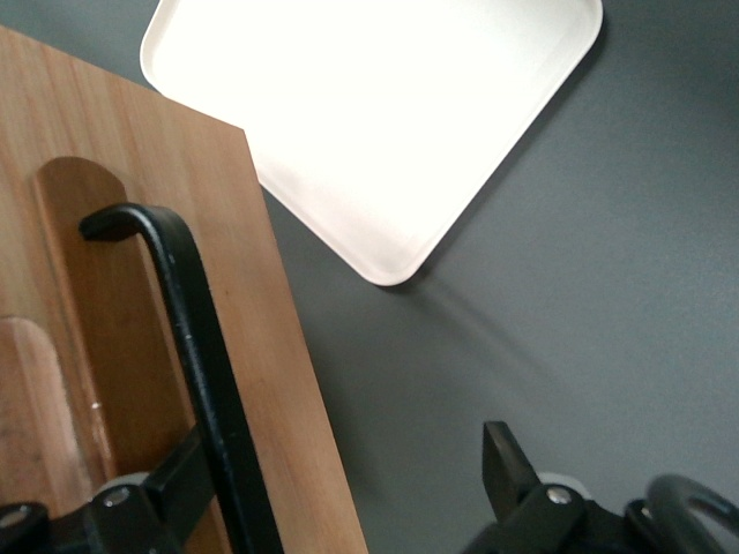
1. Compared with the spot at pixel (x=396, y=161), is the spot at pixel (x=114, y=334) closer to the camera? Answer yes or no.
Yes
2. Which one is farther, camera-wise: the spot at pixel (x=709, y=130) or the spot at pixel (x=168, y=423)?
spot at pixel (x=709, y=130)
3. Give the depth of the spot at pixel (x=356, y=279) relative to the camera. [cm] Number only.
39.7
